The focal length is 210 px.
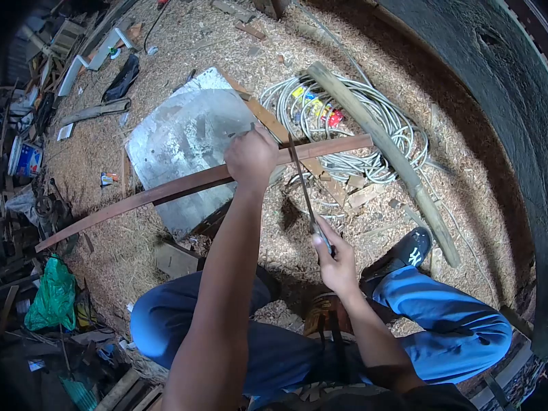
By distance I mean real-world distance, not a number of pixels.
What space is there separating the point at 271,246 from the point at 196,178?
33.8 centimetres

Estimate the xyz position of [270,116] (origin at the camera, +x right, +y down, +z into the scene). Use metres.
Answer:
(-0.014, -0.271, 0.602)

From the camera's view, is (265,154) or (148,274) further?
(148,274)

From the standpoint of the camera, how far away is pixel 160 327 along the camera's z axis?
0.704 ft

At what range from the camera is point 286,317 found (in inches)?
26.35

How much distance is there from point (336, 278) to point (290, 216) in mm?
306

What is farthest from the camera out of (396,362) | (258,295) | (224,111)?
(258,295)

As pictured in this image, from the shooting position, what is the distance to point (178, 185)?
423mm

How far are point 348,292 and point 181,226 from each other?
1.238 feet

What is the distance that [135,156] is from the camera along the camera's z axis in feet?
1.455

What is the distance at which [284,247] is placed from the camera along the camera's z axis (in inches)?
25.54

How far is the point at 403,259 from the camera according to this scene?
528 mm

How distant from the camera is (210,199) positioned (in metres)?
0.442

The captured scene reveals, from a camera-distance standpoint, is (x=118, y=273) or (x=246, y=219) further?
(x=118, y=273)

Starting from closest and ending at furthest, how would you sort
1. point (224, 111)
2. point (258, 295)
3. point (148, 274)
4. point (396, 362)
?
point (396, 362) < point (224, 111) < point (258, 295) < point (148, 274)

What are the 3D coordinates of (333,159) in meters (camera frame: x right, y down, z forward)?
(0.171, -0.134, 0.585)

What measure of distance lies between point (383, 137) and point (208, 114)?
431 millimetres

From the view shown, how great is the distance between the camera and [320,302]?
611 millimetres

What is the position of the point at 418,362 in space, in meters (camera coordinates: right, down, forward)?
(0.303, 0.335, 0.274)

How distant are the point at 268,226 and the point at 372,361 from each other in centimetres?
47.5

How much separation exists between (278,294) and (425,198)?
1.791ft

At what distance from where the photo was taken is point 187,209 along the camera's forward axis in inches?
17.53

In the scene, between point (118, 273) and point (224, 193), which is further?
point (118, 273)
